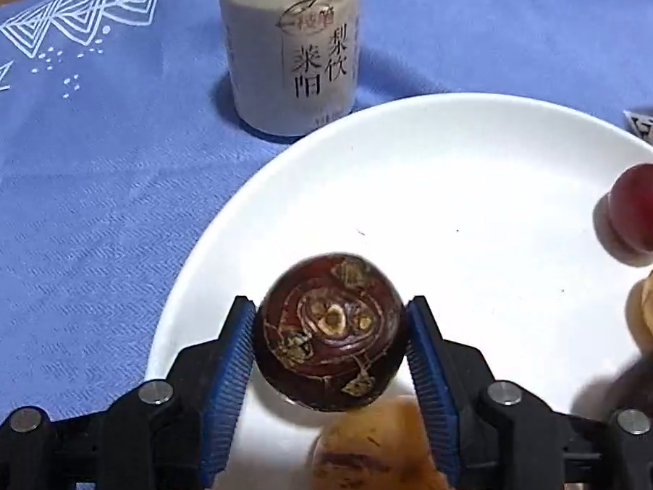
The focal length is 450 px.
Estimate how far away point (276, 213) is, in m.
0.151
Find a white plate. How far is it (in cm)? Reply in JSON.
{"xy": [443, 172], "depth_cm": 18.2}
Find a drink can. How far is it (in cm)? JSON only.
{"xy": [292, 42], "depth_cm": 17.5}
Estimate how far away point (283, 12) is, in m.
0.165
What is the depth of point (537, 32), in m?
0.292
